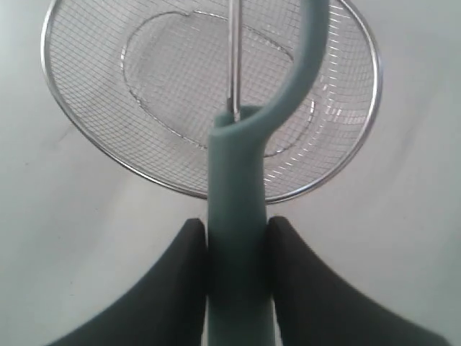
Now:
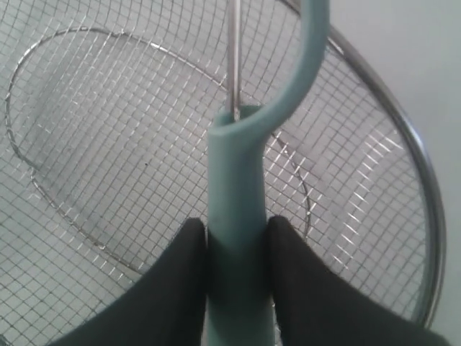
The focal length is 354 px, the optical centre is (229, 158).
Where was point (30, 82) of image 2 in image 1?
[136, 49]
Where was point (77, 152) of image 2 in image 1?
[168, 86]
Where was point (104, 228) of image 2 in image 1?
[188, 130]
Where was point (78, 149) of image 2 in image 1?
[169, 84]
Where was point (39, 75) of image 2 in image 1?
[142, 43]
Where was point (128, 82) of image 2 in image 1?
[198, 39]
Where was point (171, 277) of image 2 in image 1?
on the gripper
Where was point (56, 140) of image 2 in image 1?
[155, 81]
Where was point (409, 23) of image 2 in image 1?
out of view
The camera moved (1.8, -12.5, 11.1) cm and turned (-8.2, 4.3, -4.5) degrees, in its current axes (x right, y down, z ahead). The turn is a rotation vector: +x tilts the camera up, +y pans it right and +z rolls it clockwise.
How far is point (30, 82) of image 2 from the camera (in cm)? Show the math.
Match in image 1: (136, 49)
Lens distortion: small
With the camera's turn undone = (136, 49) rotated by (8.2, -4.3, 4.5) degrees = (112, -22)
Parallax in y = -22 - 82 = -104 px
Pixels from centre = -22 - 158 = -180 px
Depth = (focal length * move down - pixels from centre * move ahead) / parallax = (354 * (-12.5) - (-180) * 11.1) / (-104) = (-4425 - (-1998)) / (-104) = -2427 / (-104) = 23.3 cm
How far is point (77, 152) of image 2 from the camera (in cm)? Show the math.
Match in image 1: (168, 86)
Lens distortion: small
With the camera's turn undone = (168, 86) rotated by (8.2, -4.3, 4.5) degrees = (145, 24)
Parallax in y = 24 - 152 = -128 px
Pixels from centre = 24 - 158 = -134 px
Depth = (focal length * move down - pixels from centre * move ahead) / parallax = (354 * (-12.5) - (-134) * 11.1) / (-128) = (-4425 - (-1487.4)) / (-128) = -2937.6 / (-128) = 22.9 cm
